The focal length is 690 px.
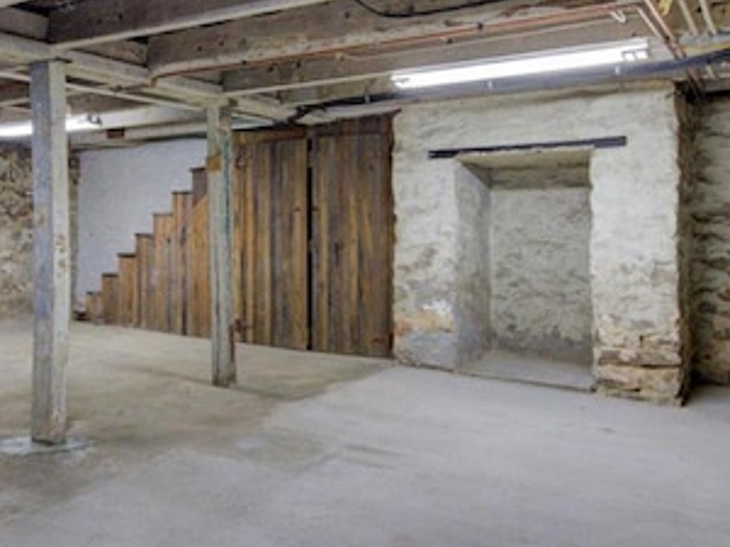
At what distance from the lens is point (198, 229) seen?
6769 millimetres

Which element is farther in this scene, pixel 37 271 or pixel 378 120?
pixel 378 120

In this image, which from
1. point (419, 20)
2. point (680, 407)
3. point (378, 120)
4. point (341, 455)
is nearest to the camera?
point (419, 20)

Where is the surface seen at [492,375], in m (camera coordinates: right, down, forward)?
(0.88, 0.72, 5.35)

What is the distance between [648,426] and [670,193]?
1.43m

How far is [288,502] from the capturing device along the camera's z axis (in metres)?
2.91

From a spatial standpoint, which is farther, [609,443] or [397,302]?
[397,302]

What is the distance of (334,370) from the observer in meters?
5.33

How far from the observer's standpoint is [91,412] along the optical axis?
3979 mm

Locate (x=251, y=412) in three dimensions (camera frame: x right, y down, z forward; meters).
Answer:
(-0.71, 0.82, 4.17)

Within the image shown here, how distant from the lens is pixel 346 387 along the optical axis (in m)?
4.82

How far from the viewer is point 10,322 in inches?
289

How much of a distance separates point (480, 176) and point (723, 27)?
98.0 inches

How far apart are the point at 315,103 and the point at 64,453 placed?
123 inches

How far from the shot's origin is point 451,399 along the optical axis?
465 cm

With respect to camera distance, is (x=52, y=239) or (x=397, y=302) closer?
(x=52, y=239)

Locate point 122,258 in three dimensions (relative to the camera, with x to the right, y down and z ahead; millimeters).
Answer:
(-2679, -157, 7229)

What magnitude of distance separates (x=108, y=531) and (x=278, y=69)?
2.97m

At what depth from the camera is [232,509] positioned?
9.17 feet

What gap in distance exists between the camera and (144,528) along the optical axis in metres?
2.58

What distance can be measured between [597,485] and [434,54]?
90.1 inches

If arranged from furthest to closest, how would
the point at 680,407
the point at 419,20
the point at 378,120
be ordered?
the point at 378,120
the point at 680,407
the point at 419,20

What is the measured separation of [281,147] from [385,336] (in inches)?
74.5
